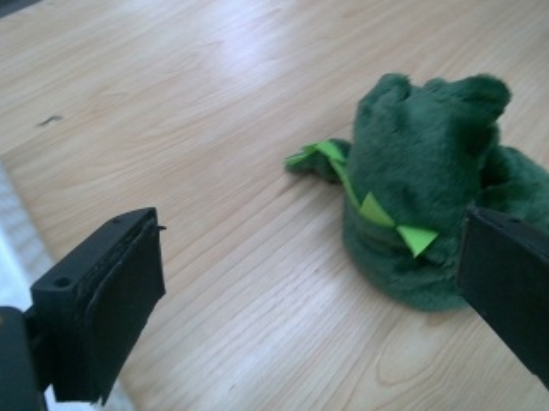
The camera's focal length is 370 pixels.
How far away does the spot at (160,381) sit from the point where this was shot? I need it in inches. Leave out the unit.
7.8
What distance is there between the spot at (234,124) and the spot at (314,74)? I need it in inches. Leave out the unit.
3.3
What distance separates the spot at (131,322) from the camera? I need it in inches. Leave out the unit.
3.2
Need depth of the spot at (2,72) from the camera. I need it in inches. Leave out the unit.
13.0
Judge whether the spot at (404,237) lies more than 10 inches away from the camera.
No.
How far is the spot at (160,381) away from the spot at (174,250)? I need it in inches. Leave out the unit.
3.0
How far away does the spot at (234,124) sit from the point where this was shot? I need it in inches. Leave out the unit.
11.3
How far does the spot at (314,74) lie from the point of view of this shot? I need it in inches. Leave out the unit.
12.3
